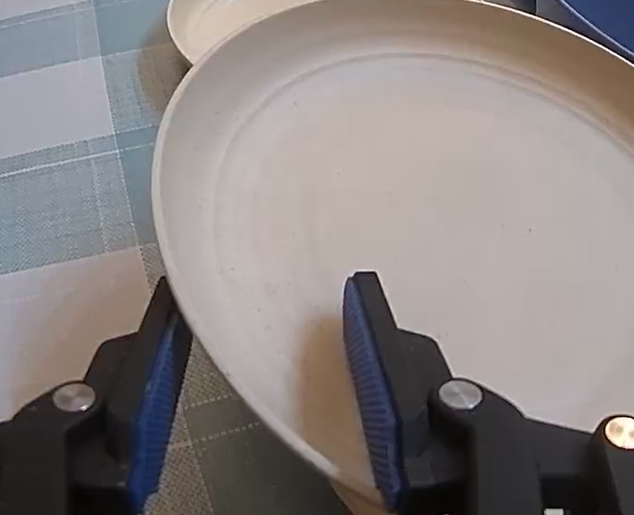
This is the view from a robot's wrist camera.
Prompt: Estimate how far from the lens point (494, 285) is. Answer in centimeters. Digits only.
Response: 15.1

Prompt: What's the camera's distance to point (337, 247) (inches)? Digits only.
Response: 5.9

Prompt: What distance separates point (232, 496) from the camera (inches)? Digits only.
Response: 6.9

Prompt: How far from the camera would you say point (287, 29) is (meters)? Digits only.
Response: 0.173

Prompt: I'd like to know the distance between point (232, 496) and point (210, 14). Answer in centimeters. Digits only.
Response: 27.0

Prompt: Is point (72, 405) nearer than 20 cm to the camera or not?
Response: Yes.

